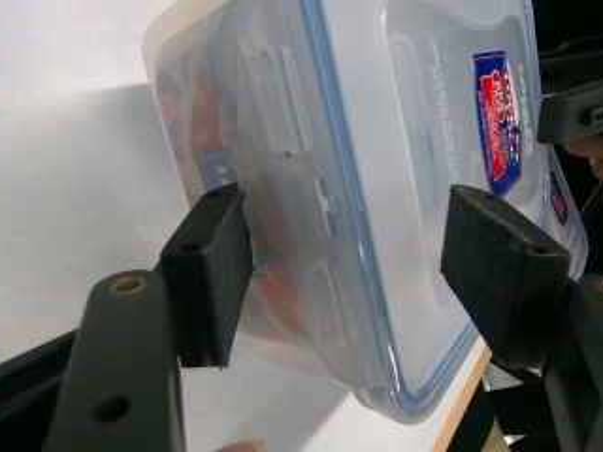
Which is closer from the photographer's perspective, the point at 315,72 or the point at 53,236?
the point at 315,72

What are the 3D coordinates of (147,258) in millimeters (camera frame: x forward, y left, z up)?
(128, 47, -10)

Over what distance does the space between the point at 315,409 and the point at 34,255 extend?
108mm

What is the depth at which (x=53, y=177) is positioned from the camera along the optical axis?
0.116 meters

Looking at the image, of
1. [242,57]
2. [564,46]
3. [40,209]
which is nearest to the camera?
[242,57]

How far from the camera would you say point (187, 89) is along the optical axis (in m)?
0.107

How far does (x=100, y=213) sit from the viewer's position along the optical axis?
12.2cm

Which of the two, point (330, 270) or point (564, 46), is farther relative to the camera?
point (564, 46)

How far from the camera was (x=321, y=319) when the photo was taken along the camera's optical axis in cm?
9.8

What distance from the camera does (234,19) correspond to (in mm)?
87

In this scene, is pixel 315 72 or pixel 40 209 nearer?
pixel 315 72

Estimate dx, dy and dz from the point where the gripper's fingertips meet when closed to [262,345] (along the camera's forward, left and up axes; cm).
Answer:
(4.0, 2.3, -4.8)

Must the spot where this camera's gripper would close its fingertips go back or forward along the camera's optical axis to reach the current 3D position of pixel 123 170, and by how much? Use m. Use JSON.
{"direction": "forward", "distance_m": 0.022}

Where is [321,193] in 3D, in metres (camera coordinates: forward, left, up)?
(0.087, -0.004, 0.007)

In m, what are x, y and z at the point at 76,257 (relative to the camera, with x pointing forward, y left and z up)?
(0.115, 0.062, -0.009)

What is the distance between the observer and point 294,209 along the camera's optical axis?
0.303ft

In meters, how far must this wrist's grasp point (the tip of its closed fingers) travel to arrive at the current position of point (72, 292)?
0.075

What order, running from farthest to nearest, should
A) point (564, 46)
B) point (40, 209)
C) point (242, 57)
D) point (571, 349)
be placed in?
point (564, 46), point (40, 209), point (242, 57), point (571, 349)

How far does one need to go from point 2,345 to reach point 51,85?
0.073 meters

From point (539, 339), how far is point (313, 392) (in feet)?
0.329

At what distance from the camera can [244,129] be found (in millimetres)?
95

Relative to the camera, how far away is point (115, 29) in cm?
13.9

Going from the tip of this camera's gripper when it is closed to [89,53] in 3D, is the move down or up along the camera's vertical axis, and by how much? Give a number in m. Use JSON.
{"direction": "up", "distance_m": 0.050}

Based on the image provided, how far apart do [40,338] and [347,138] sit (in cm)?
9.0

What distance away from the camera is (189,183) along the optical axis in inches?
5.17

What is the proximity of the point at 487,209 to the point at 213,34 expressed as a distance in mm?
73

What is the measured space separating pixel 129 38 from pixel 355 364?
0.422ft
